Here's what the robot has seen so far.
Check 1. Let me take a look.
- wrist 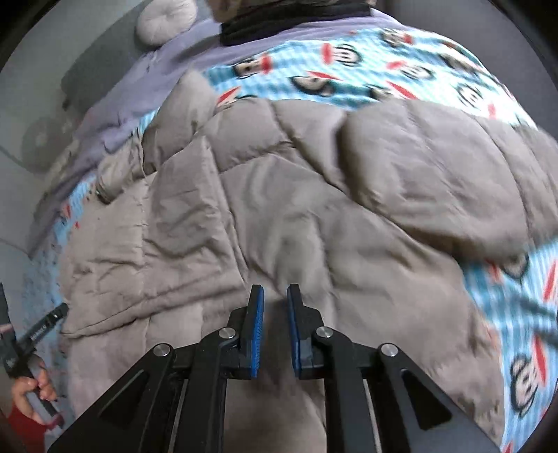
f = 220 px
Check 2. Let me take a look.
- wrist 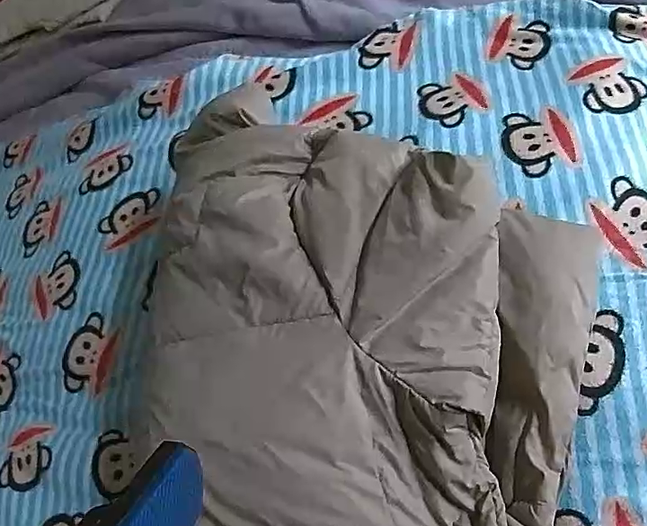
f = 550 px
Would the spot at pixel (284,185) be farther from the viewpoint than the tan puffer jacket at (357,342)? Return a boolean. true
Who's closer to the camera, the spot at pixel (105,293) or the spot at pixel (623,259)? the spot at pixel (623,259)
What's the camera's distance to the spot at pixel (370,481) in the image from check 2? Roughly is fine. 29 cm
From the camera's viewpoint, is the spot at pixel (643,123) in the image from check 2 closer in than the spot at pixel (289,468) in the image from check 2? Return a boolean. false
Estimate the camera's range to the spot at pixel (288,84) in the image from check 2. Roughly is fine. 60 cm
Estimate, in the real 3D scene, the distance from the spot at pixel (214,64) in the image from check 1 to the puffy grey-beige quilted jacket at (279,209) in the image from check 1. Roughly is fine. 44 cm
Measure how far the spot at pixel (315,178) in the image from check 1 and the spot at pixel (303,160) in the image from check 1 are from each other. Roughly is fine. 2 cm
